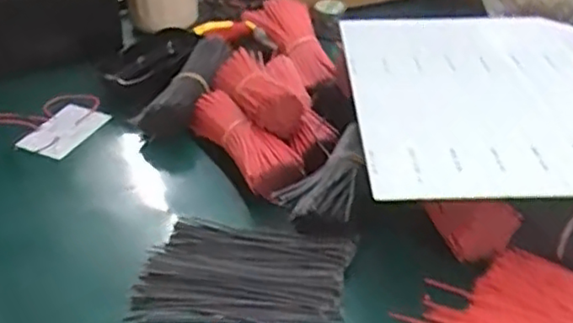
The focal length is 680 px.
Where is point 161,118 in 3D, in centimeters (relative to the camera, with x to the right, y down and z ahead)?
(-9.8, -3.4, 52.5)

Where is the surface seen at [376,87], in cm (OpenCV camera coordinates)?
(5.9, -4.9, 45.1)

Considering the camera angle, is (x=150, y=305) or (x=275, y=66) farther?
(x=275, y=66)

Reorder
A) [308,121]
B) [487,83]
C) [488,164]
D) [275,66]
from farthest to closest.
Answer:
[275,66]
[308,121]
[487,83]
[488,164]

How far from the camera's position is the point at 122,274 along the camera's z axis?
41.6cm

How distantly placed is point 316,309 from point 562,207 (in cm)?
16.1

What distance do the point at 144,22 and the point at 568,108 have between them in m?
0.409

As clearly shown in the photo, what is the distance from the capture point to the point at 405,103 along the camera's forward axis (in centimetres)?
43.6

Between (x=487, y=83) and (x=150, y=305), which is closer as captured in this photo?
(x=150, y=305)

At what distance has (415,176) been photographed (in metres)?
0.373

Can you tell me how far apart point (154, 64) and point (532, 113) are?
34.1 centimetres

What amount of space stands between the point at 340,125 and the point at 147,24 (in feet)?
0.890

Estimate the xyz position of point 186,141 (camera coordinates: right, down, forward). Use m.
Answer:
(-0.081, -0.016, 0.541)

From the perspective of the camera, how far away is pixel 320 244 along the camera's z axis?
16.82 inches

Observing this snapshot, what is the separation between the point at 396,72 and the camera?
472 mm

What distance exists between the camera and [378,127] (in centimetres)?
41.1

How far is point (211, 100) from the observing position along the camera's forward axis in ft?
1.747

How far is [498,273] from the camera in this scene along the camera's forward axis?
409 millimetres

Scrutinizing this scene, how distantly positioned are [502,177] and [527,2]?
13.62 inches

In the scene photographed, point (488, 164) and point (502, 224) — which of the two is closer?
point (488, 164)

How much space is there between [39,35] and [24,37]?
0.043ft

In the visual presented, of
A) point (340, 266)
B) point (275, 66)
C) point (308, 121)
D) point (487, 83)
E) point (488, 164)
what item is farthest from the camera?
point (275, 66)

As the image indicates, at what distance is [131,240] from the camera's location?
1.457 ft
